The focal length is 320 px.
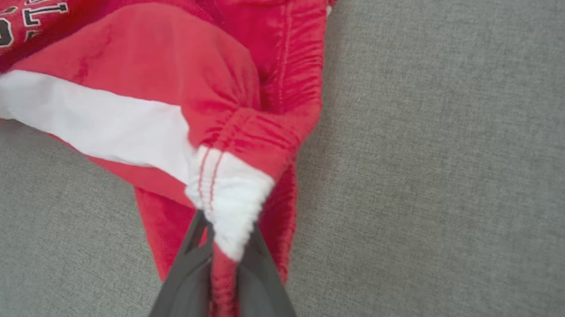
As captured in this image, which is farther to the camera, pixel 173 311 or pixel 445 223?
pixel 445 223

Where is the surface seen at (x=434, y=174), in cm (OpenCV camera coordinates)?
(6.0, 0.6, 13.7)

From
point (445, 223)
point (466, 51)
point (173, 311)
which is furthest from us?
point (466, 51)

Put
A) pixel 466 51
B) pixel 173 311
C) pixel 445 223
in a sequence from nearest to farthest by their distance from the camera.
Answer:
pixel 173 311 < pixel 445 223 < pixel 466 51

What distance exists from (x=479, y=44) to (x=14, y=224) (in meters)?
0.279

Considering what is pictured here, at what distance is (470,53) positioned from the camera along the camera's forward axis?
153 millimetres

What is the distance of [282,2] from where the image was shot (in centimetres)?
14.4

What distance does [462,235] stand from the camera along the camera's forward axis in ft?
0.419

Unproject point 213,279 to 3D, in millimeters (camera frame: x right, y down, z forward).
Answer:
(-16, 27, 69)

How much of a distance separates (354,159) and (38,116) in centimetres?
16.3

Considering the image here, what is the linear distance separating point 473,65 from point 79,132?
0.601 feet

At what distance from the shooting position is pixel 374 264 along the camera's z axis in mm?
130

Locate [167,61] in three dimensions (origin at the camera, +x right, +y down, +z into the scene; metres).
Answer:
(-0.048, -0.040, 0.128)

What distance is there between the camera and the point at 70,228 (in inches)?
6.63

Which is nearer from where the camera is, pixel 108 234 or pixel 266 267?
pixel 266 267

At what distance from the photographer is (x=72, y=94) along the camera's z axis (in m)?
0.146

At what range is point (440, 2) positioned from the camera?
168mm

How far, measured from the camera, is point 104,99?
140mm

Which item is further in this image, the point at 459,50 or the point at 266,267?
the point at 459,50

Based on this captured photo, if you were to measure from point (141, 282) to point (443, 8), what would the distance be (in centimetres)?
19.9

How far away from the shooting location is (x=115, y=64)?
140 mm

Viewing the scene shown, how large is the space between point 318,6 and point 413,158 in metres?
0.075

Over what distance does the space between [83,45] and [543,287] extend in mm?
213
